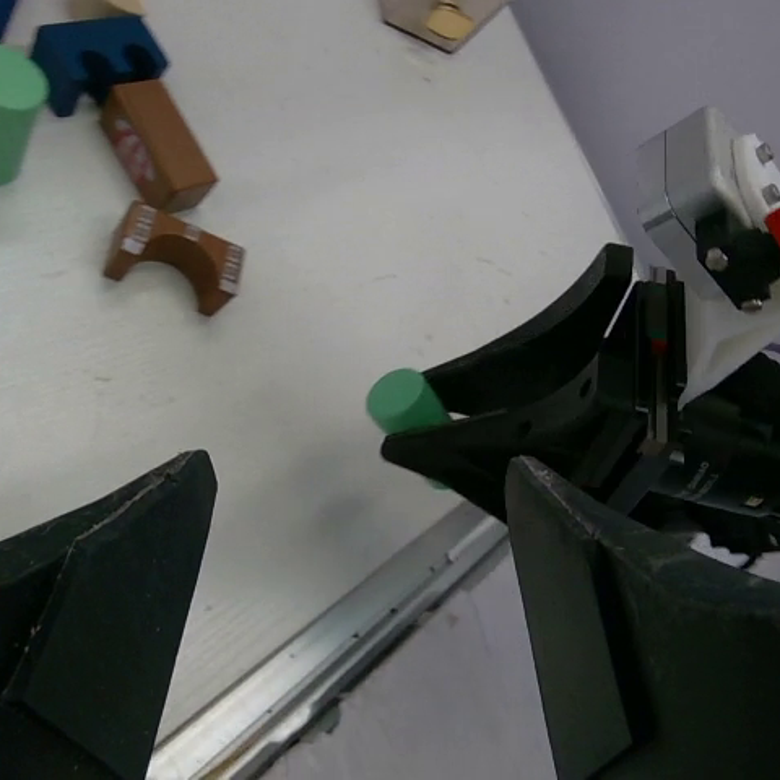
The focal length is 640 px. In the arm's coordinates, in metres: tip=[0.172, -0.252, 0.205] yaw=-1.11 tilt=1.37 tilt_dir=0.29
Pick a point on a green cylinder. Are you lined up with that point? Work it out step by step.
Green cylinder: at (4, 90)
Where the gripper would land if lowered vertically: (99, 567)
Error right in the image ≈ -0.090 m
Error up in the image ≈ 0.172 m
Image right, in the arm's axes = (cos(yaw), sin(yaw)) = (cos(-1.11), sin(-1.11)) = (0.445, -0.896)
Image up, in the arm's axes = (-sin(yaw), cos(yaw)) = (0.896, 0.445)
Move = error right * image right + error up * image up = -0.090 * (0.445, -0.896) + 0.172 * (0.896, 0.445) = (0.114, 0.157) m
New position = tip + move = (0.172, -0.252) + (0.114, 0.157) = (0.286, -0.095) m
Length of the move = sqrt(0.114^2 + 0.157^2) = 0.194 m
Lined up (within 0.02 m)? 0.194 >= 0.02, so no
